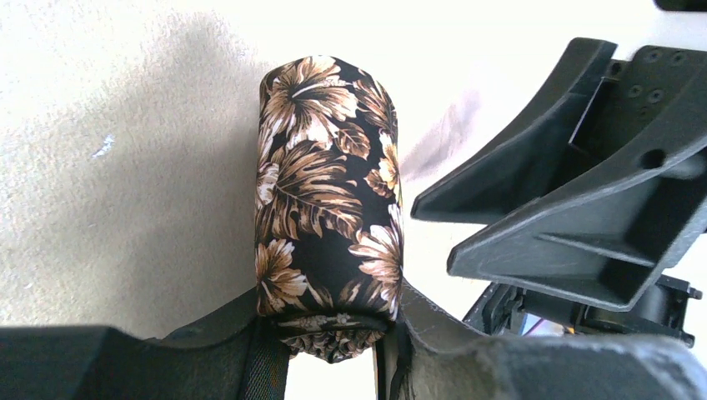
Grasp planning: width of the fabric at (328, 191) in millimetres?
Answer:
Approx. 39mm
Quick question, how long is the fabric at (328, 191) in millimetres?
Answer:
Approx. 84mm
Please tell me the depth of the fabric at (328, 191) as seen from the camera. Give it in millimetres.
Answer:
Approx. 87mm
